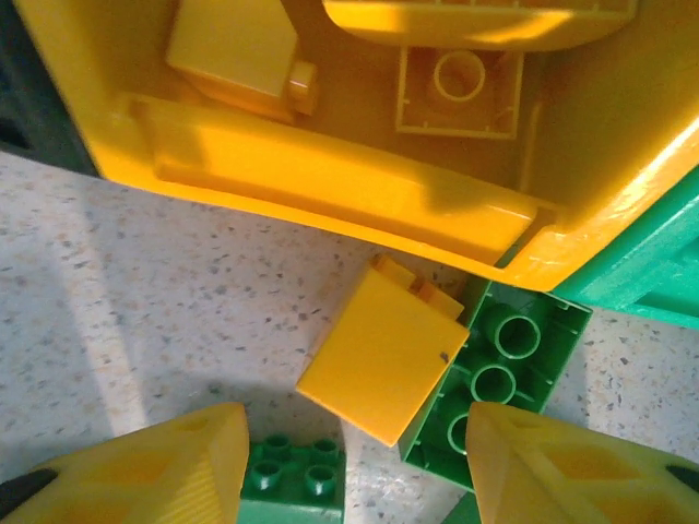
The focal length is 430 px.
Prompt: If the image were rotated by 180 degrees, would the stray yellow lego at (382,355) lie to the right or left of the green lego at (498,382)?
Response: Right

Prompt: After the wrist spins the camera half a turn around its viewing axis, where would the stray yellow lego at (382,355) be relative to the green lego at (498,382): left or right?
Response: Right

